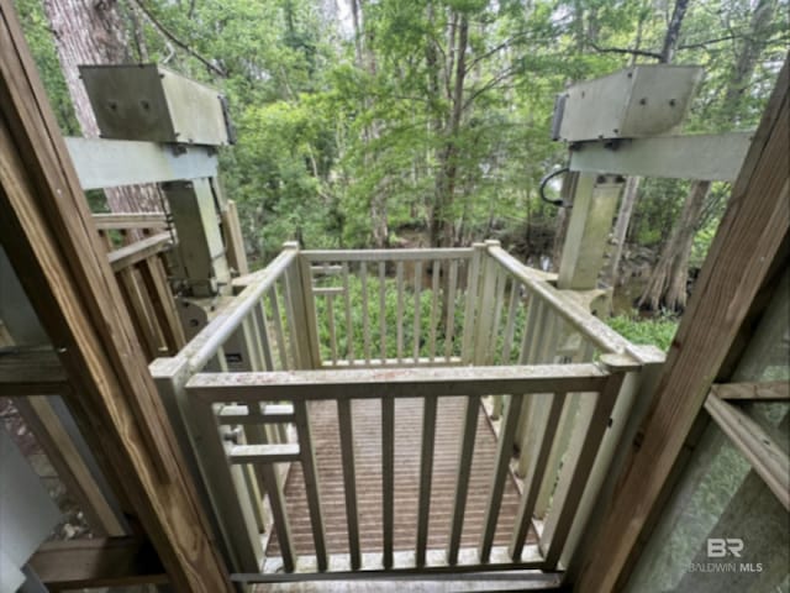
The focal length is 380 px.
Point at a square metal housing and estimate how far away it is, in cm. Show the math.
Location: (154, 105)
Endpoints: (85, 87), (227, 125)
Apparent span = √((227 − 85)² + (125 − 87)²) = 147 px
Real span ≈ 35.1 cm
Depth = focal length × real span / apparent span = 380 × 35.1 / 147 = 90.7 cm
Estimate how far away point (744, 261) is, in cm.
55.1
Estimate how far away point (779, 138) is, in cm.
51.4
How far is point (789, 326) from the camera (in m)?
0.527
